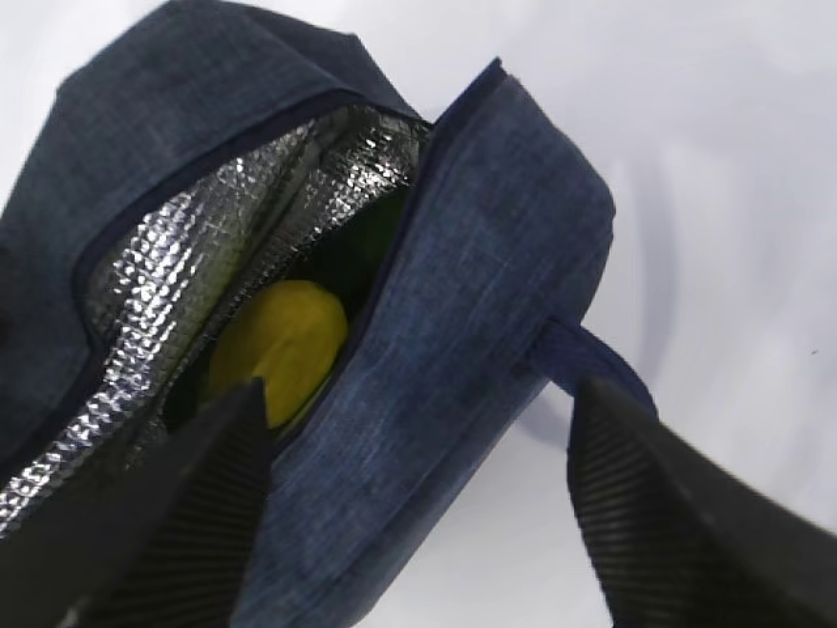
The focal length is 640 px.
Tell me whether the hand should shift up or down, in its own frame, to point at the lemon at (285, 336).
down
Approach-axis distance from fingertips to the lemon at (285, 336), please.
approximately 10.2 cm
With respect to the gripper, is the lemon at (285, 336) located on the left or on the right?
left
